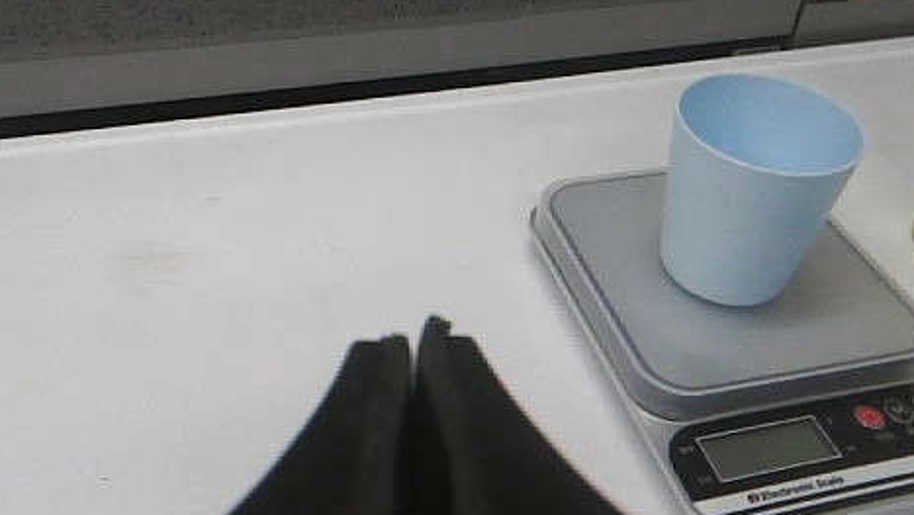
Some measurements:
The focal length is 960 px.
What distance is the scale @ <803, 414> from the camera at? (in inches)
I'd estimate 15.8 inches.
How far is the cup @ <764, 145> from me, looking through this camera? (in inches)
16.9 inches.
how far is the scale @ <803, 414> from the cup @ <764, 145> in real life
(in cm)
11.5 centimetres
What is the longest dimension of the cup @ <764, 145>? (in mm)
Maybe 99 millimetres.
